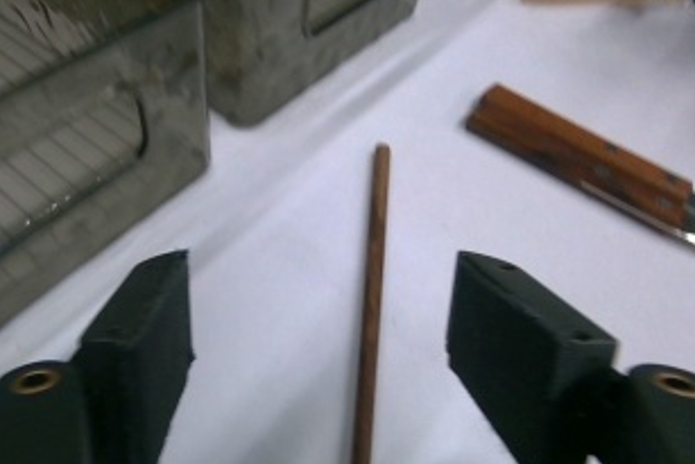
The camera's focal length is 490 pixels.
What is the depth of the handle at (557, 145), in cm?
20.4
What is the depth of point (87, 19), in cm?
20.6
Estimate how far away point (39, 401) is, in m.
0.06
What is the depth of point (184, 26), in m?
0.15
